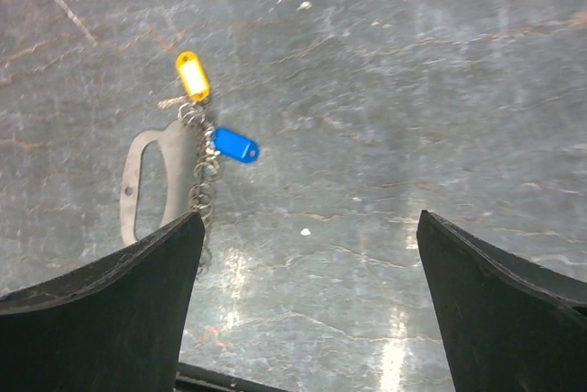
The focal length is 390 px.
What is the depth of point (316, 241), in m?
0.350
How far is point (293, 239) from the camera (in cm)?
35.3
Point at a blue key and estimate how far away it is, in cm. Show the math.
Position in the image: (235, 145)
Edges: (215, 137), (257, 155)
Span in pixels = √((257 - 215)² + (155 - 137)²) = 46 px
Actual span ≈ 4.3 cm
Depth = focal length · actual span / span in pixels = 390 · 4.3 / 46 = 36.5 cm
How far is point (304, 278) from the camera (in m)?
0.353
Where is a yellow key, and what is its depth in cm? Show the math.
Position in the image: (193, 76)
Edges: (182, 52), (203, 100)
Span in pixels = √((203 - 182)² + (100 - 52)²) = 52 px
Actual span ≈ 5.1 cm
Depth = focal length · actual span / span in pixels = 390 · 5.1 / 52 = 38.2 cm
